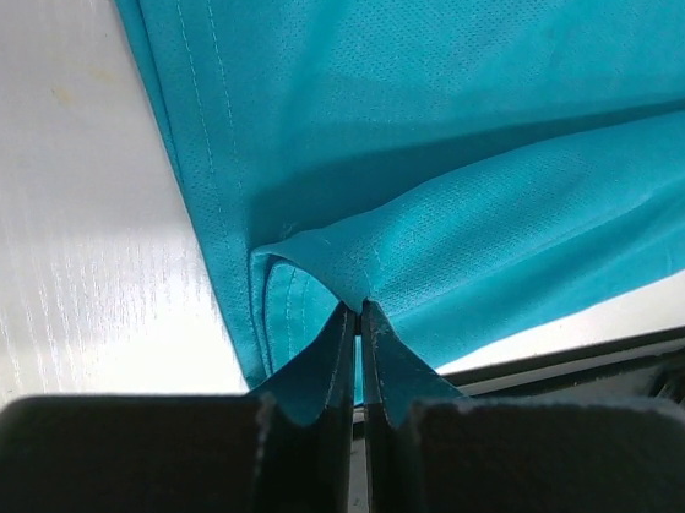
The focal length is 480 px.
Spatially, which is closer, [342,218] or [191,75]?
[191,75]

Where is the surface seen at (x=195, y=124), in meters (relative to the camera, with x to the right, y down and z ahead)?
(-0.043, -0.038, 0.141)

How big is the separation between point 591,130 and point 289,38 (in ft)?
0.458

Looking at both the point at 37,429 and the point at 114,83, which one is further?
the point at 114,83

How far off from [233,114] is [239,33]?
2.3cm

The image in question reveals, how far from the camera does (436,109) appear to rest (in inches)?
6.76

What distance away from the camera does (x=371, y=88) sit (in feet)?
0.520

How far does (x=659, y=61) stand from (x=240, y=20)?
177mm

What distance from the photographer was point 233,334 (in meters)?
0.188

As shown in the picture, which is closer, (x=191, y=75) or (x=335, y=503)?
(x=335, y=503)

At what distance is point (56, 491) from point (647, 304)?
36.8cm

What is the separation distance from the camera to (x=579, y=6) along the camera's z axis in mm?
170

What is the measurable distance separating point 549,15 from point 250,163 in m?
0.117

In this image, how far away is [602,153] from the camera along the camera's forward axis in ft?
0.649

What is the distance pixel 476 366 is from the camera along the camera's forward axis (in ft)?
0.906

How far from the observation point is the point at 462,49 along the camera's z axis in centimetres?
16.2

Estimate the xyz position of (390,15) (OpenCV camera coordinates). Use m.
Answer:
(0.015, -0.074, 0.147)

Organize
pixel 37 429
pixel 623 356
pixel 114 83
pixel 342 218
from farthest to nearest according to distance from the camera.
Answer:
pixel 623 356
pixel 342 218
pixel 114 83
pixel 37 429

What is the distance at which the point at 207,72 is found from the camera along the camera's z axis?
0.135 m

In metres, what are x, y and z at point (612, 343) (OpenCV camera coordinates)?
(0.190, 0.061, 0.331)

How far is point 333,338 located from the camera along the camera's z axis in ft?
0.357

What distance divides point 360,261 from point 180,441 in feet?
0.408

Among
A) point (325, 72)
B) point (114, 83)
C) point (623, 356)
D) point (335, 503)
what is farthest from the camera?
point (623, 356)
